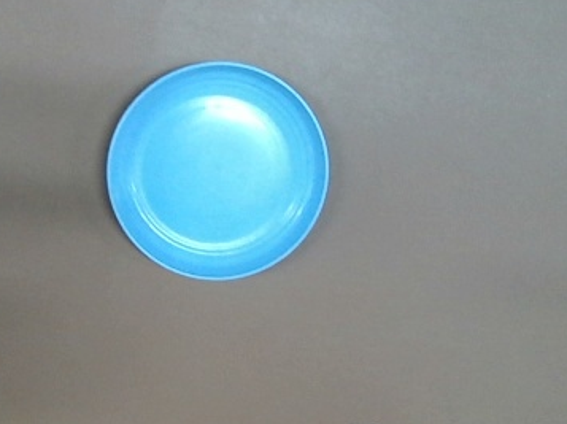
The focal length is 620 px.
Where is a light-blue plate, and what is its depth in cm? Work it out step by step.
Position in the image: (216, 164)
Edge pixels: (107, 170), (327, 170)
Size in pixels = 327 − 107 = 220 px
True size ≈ 19.7 cm
Distance = focal length × true size ÷ size in pixels = 620 × 19.7 ÷ 220 = 55.5 cm
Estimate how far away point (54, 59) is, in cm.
53.3
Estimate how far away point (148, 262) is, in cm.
58.6
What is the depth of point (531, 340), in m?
0.627
